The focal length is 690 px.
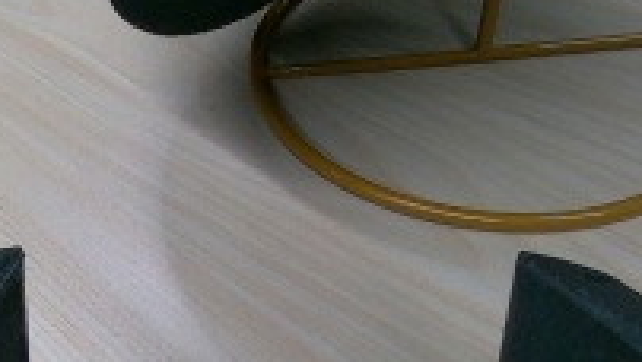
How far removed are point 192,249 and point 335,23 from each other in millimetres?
119

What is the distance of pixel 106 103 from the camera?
238 mm

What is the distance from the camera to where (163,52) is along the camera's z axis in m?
0.259

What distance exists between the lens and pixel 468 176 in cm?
22.0

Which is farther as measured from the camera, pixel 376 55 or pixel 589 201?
pixel 376 55

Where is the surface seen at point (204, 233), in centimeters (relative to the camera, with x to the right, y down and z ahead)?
(-3.4, 1.5, 19.9)

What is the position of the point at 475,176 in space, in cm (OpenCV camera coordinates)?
(4.5, -0.1, 22.1)

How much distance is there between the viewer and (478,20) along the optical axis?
27.7 cm

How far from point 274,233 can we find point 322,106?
5.8 centimetres

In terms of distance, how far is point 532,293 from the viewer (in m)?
0.097

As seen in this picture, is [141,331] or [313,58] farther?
[313,58]

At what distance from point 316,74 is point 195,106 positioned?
44mm

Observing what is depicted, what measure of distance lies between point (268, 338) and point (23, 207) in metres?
0.089

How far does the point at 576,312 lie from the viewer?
0.289ft

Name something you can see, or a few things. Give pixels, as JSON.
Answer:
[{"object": "gold wire stand", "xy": [497, 80]}]

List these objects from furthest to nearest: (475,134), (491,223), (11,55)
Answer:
(11,55), (475,134), (491,223)

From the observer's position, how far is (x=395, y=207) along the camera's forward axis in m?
0.208

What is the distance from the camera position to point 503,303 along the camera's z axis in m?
0.188
